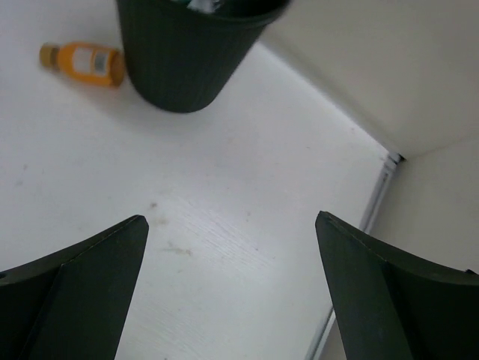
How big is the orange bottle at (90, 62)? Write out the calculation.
Real span ≈ 13.2 cm
Edge pixels: (40, 50), (125, 71)
Span in the image = sqrt((125 - 40)^2 + (71 - 50)^2) = 88 px
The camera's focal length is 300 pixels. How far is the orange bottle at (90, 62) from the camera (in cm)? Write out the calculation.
Depth = focal length * real span / span in the image = 300 * 13.2 / 88 = 45.0 cm
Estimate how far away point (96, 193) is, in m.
0.466
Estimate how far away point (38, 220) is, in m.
0.430
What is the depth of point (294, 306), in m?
0.540
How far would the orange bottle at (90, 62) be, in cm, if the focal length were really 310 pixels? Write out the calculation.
Depth = focal length * real span / span in the image = 310 * 13.2 / 88 = 46.5 cm
